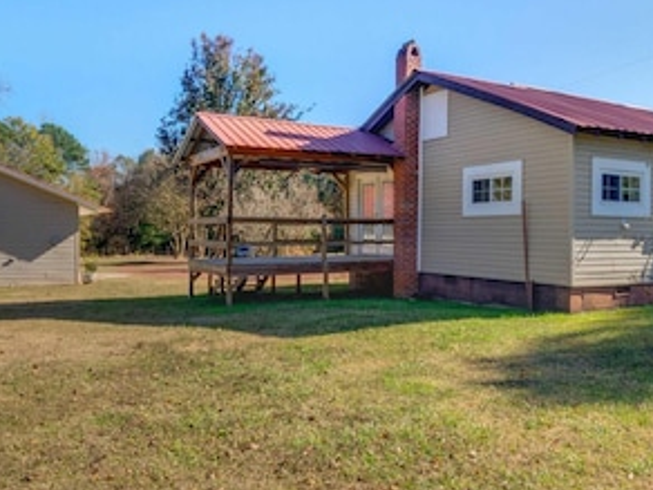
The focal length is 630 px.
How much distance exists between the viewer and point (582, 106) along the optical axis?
43.9ft

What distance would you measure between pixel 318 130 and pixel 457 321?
641cm

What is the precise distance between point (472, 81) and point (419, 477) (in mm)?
11077

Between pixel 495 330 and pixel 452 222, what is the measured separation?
4336 millimetres

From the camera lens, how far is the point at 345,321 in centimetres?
1007

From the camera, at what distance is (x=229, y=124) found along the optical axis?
1335 centimetres

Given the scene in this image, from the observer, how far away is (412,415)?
16.4ft

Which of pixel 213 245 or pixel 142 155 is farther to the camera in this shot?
pixel 142 155

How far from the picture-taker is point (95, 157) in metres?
42.5

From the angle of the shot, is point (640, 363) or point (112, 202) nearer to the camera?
point (640, 363)

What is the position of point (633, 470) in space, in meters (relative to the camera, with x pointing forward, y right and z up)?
(3.78, 1.87, -1.37)

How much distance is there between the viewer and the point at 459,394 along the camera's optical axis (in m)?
5.60

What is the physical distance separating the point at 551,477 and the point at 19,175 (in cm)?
1870

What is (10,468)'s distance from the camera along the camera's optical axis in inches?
160

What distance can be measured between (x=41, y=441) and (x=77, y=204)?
16.6 m

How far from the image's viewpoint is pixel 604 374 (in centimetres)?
620

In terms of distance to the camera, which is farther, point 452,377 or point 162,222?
point 162,222

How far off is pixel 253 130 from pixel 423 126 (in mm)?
3725

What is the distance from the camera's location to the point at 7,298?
15.8 metres

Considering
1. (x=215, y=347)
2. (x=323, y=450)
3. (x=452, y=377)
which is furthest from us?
(x=215, y=347)

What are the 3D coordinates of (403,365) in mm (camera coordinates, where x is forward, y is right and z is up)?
(6802, 846, -1300)

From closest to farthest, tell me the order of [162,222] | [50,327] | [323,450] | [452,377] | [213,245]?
[323,450] < [452,377] < [50,327] < [213,245] < [162,222]

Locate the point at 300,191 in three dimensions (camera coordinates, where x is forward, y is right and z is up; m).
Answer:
(29.17, -1.13, 2.50)
